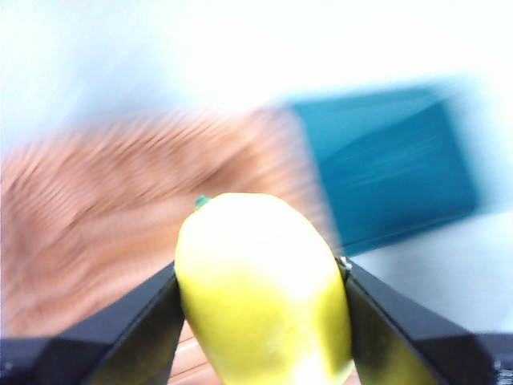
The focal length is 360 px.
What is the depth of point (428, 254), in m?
0.359
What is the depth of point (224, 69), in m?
0.343
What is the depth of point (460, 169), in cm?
38.9
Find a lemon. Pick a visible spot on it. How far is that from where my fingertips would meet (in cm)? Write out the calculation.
Where the fingertips would meet: at (265, 280), depth ≈ 12.3 cm
Lemon: at (264, 302), depth ≈ 9.1 cm
Ahead = object depth - fingertip depth = 9.1 - 12.3 = -3.2 cm
Right of the fingertips ≈ 0.0 cm
Down from the fingertips ≈ -0.2 cm
Distance = √(ahead² + right² + down²) = √((-3.2)² + 0.0² + (-0.2)²) = 3.2 cm
